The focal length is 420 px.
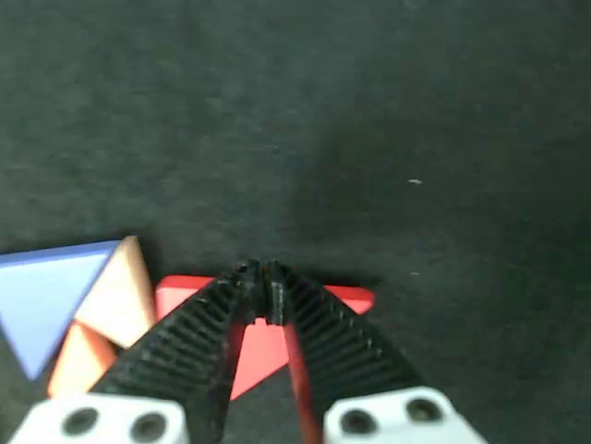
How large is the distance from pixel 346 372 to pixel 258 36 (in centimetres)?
8.4

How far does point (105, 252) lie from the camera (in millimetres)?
129

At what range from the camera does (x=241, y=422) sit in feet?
0.541

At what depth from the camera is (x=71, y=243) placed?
13.4cm

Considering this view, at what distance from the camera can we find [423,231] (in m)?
0.130

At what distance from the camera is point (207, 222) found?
131mm

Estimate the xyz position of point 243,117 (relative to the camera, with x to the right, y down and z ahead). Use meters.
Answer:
(-0.013, -0.028, 0.118)

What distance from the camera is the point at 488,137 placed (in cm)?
11.8

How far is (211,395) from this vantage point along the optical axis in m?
0.084

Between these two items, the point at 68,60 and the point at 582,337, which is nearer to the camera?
the point at 68,60

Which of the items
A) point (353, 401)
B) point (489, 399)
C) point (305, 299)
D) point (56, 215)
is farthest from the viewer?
point (489, 399)

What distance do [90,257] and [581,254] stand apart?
15.2cm

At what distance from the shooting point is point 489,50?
110 mm

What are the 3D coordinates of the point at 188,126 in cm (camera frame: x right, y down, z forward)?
(-2.9, -2.5, 11.9)

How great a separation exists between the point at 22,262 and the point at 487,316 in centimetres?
15.1

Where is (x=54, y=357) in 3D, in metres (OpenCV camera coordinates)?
(-0.086, 0.051, 0.153)

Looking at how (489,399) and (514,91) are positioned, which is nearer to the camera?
(514,91)

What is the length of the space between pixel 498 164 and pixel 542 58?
0.096ft

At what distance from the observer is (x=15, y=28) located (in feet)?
0.360

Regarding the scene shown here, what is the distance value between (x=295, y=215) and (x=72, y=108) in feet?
0.229

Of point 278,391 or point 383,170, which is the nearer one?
point 383,170

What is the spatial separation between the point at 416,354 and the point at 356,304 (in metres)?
0.037

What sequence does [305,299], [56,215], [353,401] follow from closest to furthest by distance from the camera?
1. [353,401]
2. [305,299]
3. [56,215]
